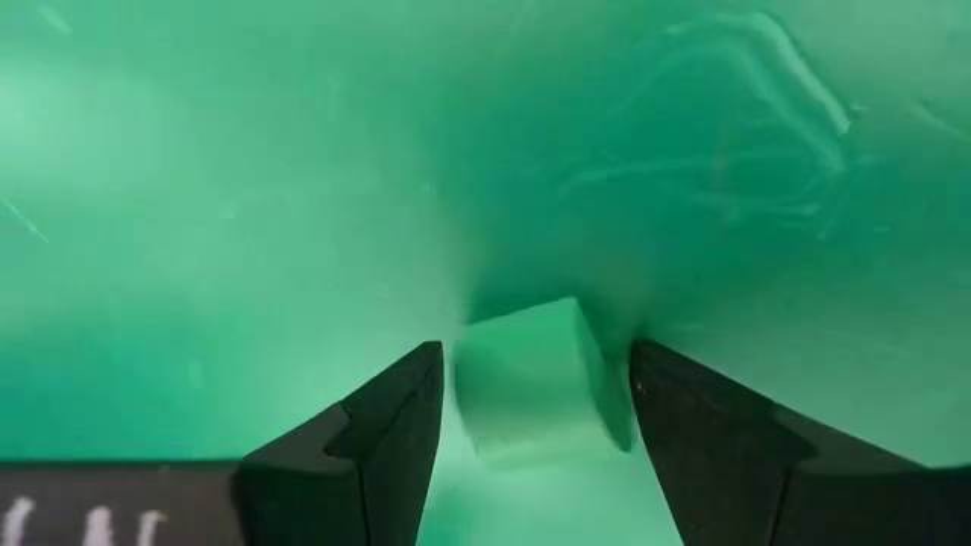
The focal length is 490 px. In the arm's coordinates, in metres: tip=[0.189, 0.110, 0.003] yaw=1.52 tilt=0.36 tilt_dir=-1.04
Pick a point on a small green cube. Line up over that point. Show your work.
Small green cube: at (534, 390)
Going straight down, the gripper lands at: (534, 358)
Offset right in the picture: about 0.003 m
Offset up in the picture: about 0.004 m
Picture right, in the arm's axes = (cos(yaw), sin(yaw)) = (cos(1.52), sin(1.52)) = (0.051, 0.999)
Picture up, in the arm's axes = (-sin(yaw), cos(yaw)) = (-0.999, 0.051)
Move = offset right * picture right + offset up * picture up = 0.003 * (0.051, 0.999) + 0.004 * (-0.999, 0.051) = (-0.004, 0.003) m
Target = tip + move = (0.189, 0.110) + (-0.004, 0.003) = (0.185, 0.113) m
Length of the move = sqrt((-0.004)^2 + 0.003^2) = 0.005 m
Lined up before moving (within 0.02 m)? 0.005 < 0.02, so yes
